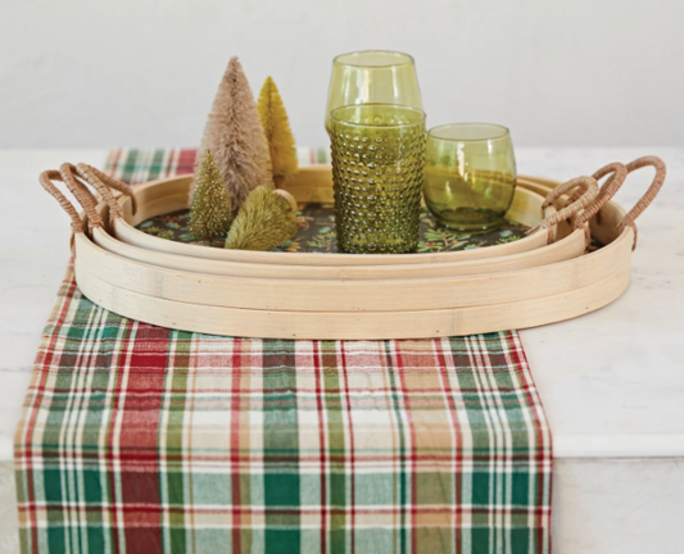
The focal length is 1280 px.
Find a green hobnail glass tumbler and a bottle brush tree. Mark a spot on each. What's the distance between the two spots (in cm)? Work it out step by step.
Green hobnail glass tumbler: pixel (377, 177), depth ≈ 112.9 cm
Bottle brush tree: pixel (236, 136), depth ≈ 120.6 cm
Offset across the image ≈ 13.8 cm
Depth offset = 120.6 - 112.9 = 7.7 cm
Straight-line distance = √(offset across the image² + depth offset²) = √(13.8² + 7.7²) = 15.8 cm
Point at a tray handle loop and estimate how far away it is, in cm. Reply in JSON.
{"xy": [616, 186], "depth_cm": 114.6}
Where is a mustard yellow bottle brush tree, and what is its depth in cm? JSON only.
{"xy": [277, 134], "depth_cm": 128.6}
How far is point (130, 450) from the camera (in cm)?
94.7
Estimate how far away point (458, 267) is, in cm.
106.3
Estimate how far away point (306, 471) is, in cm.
95.1
